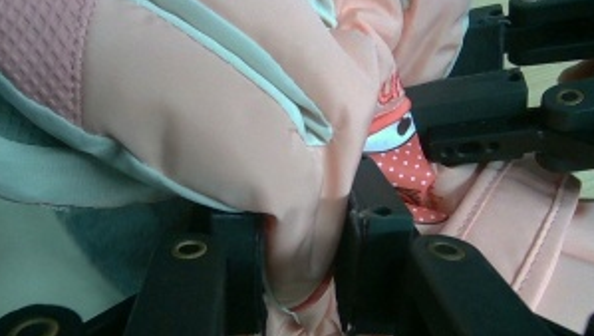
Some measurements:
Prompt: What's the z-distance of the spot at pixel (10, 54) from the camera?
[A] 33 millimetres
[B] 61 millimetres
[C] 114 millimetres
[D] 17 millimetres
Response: B

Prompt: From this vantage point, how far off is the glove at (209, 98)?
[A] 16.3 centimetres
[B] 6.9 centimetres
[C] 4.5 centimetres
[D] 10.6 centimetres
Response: B

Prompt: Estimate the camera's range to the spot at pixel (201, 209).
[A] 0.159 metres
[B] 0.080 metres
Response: B

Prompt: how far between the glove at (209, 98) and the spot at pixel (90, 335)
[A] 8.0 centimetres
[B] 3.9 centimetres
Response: B

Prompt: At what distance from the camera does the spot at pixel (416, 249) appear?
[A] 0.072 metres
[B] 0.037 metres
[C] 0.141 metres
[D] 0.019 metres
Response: A

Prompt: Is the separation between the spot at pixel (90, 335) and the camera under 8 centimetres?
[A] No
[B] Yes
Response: B

